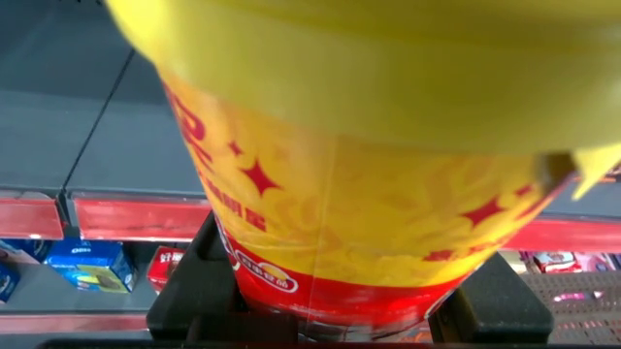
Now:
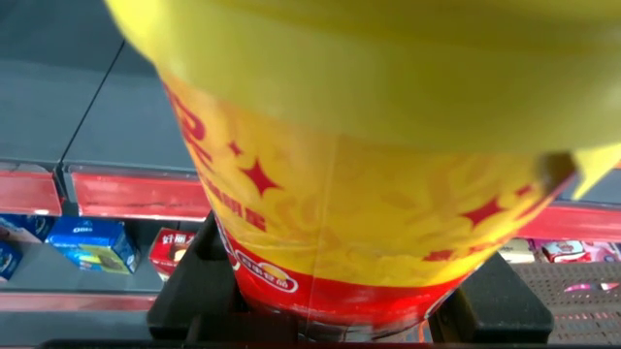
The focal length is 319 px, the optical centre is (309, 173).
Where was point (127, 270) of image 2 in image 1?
[125, 289]
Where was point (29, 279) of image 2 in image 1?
[27, 301]
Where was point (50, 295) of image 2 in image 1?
[48, 316]
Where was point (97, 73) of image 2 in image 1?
[97, 100]
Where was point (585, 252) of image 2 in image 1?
[576, 260]
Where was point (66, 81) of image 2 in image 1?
[68, 110]
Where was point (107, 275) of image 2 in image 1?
[104, 295]
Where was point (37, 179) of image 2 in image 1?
[40, 205]
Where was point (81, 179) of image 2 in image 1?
[82, 204]
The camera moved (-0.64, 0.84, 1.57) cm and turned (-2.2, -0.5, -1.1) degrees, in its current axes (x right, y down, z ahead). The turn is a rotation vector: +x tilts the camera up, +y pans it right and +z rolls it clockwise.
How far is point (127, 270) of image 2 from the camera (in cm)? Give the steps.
Match in image 1: (125, 289)
Lens distortion: small
Without the rotation = (125, 289) rotated by (2.2, 0.5, 1.1) degrees = (129, 271)
Shift in x = 129 − 127 = 2 px, too small to triangulate
Depth by eye ≈ 57.2 cm
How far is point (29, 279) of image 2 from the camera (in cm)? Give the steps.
Match in image 1: (27, 301)
Lens distortion: small
Without the rotation = (27, 301) rotated by (2.2, 0.5, 1.1) degrees = (34, 281)
Shift in x = 34 − 29 = 5 px, too small to triangulate
Depth by eye ≈ 55.3 cm
